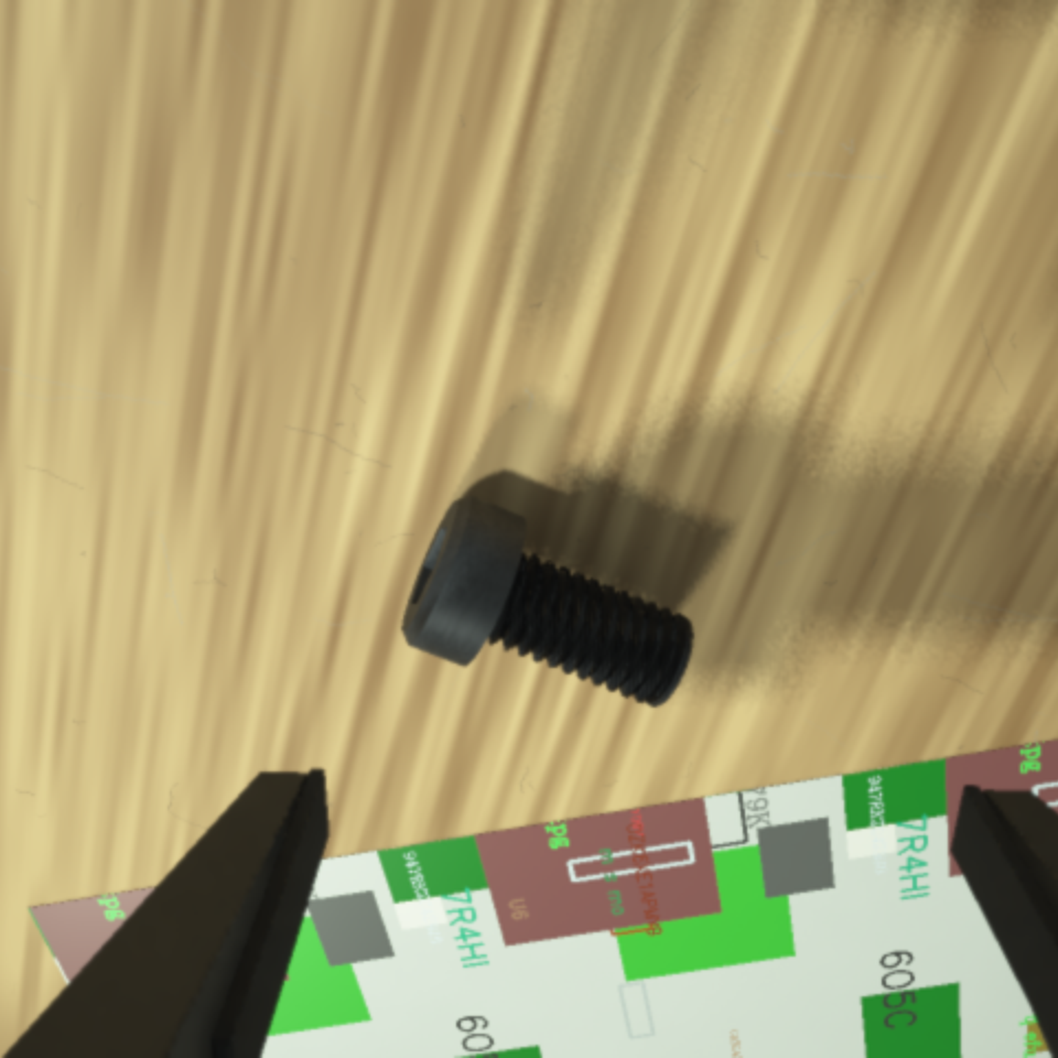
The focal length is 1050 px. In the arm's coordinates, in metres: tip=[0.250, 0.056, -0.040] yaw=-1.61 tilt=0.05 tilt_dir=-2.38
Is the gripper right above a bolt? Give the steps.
Bolt: pixel (538, 609)
Going straight down, the gripper lands at: (609, 615)
Error right in the picture: about -0.011 m
Error up in the picture: about 0.003 m
Picture right, in the arm's axes = (cos(yaw), sin(yaw)) = (cos(-1.61), sin(-1.61)) = (-0.039, -0.999)
Picture up, in the arm's axes = (-sin(yaw), cos(yaw)) = (0.999, -0.039)
Move = error right * picture right + error up * picture up = -0.011 * (-0.039, -0.999) + 0.003 * (0.999, -0.039) = (0.003, 0.011) m
New position = tip + move = (0.250, 0.056) + (0.003, 0.011) = (0.253, 0.067) m
Length of the move = sqrt(0.003^2 + 0.011^2) = 0.011 m
Lined up (within 0.02 m)? 0.011 < 0.02, so yes
